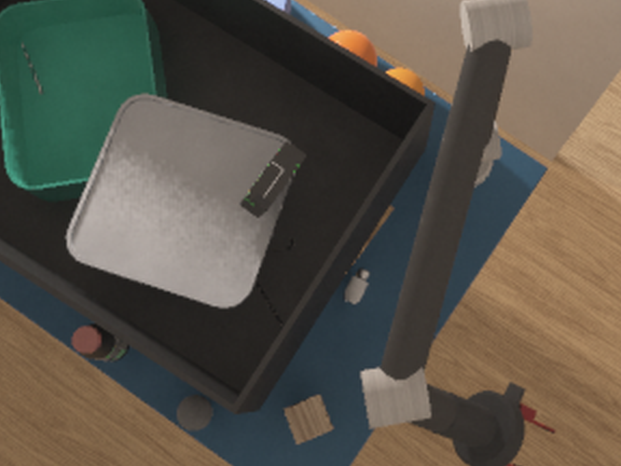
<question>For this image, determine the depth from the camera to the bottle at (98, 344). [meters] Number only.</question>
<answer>1.20</answer>
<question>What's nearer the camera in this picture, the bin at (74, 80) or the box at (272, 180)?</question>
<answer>box</answer>
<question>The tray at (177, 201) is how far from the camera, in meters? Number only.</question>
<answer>1.25</answer>
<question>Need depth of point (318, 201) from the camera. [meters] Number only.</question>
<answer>1.33</answer>
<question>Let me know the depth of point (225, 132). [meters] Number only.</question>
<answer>1.27</answer>
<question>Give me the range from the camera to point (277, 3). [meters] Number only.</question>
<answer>1.33</answer>
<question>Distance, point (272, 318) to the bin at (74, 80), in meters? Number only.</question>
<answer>0.42</answer>
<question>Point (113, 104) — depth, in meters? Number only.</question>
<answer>1.37</answer>
